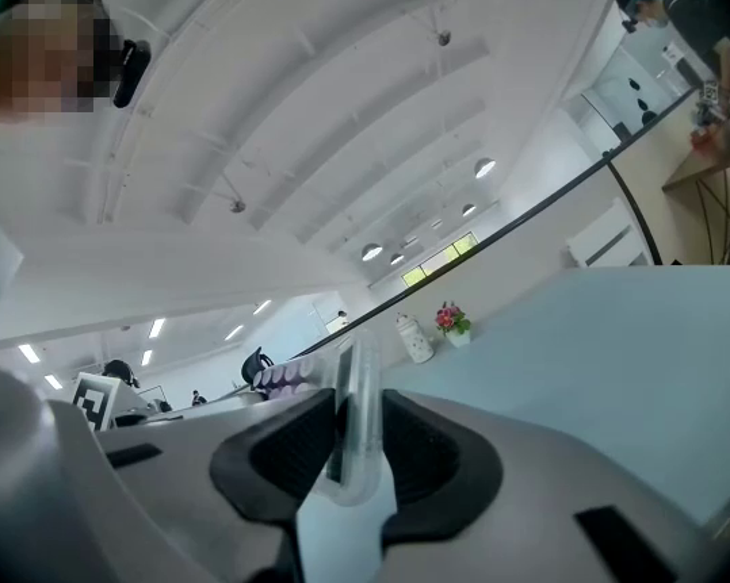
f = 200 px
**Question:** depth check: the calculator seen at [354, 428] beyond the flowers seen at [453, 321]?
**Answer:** no

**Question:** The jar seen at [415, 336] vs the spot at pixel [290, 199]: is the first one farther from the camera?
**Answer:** no

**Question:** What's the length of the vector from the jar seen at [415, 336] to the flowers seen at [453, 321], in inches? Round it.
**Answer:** 6 inches

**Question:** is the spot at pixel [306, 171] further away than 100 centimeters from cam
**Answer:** yes

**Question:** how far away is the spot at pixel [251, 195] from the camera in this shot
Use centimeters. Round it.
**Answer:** 296 centimeters

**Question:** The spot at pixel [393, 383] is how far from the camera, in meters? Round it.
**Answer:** 0.67 meters

